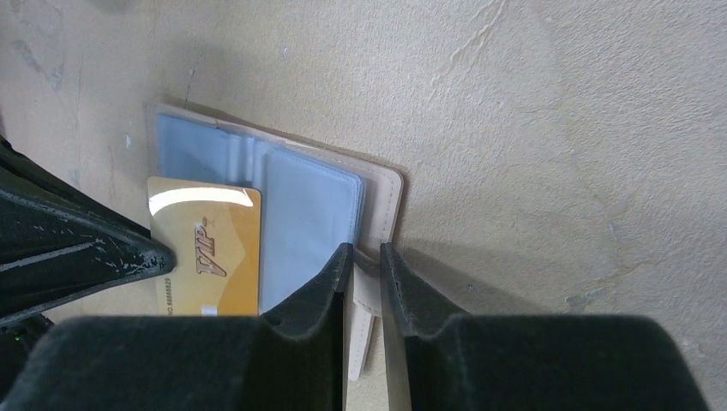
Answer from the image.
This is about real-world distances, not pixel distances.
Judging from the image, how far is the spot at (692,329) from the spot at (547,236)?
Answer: Approx. 49 mm
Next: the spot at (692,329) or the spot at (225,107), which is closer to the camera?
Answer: The spot at (692,329)
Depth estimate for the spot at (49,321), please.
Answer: Approx. 377 mm
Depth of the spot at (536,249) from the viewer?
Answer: Approx. 128 mm
